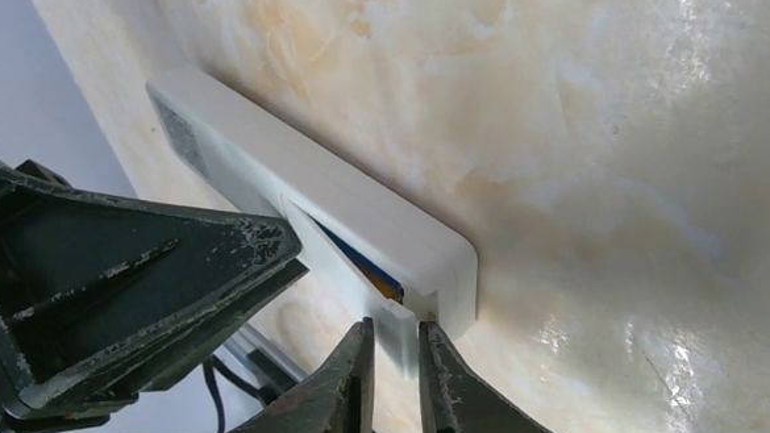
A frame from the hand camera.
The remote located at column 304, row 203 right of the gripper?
No

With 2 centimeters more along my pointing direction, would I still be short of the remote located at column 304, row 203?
Yes

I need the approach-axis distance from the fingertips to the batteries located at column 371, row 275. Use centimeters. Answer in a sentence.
The along-axis distance from the fingertips to the batteries located at column 371, row 275 works out to 1.0 centimeters.

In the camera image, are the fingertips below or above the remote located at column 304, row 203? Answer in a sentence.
In the camera image, the fingertips are below the remote located at column 304, row 203.

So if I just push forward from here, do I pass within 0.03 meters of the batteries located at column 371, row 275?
Yes

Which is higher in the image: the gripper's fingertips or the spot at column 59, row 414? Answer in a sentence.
In the image, the gripper's fingertips appear higher than the spot at column 59, row 414.

